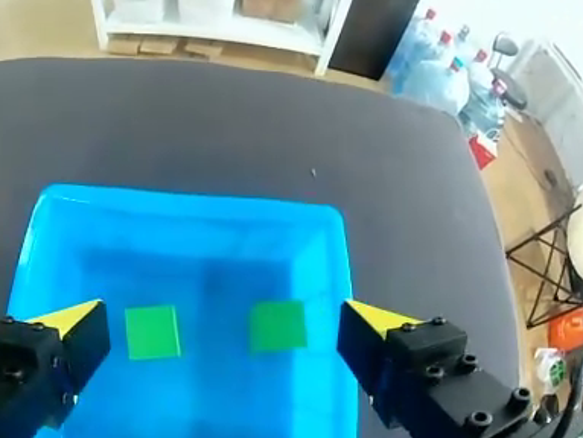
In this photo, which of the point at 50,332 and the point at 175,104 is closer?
the point at 50,332

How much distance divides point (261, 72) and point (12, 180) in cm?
27.3

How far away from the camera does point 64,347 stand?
0.071 m

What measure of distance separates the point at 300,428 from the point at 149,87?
0.319 m

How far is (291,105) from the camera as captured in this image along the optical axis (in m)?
0.309

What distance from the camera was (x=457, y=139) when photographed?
1.187 ft

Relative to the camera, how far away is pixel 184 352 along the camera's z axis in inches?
7.28

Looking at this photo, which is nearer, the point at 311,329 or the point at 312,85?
the point at 311,329

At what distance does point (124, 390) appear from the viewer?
0.534 feet

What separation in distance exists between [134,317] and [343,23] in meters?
1.418

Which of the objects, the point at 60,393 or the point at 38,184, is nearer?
the point at 60,393

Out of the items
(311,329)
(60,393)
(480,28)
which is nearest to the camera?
(60,393)

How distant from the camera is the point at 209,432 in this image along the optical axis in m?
0.167

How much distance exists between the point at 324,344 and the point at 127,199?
13.1cm

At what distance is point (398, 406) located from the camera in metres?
0.080

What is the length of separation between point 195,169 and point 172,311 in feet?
0.415

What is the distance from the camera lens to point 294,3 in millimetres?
1240

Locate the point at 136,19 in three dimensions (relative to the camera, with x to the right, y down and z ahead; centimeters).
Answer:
(-66.0, -89.3, 110.4)

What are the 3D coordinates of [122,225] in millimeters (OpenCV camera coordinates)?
(-95, 5, 164)

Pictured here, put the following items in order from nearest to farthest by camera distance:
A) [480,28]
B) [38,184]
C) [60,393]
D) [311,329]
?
[60,393], [311,329], [38,184], [480,28]

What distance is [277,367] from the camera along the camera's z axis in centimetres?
19.6

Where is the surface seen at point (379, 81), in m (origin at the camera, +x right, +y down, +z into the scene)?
(0.483, -0.699, 1.529)

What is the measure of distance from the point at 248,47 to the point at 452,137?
1331 millimetres
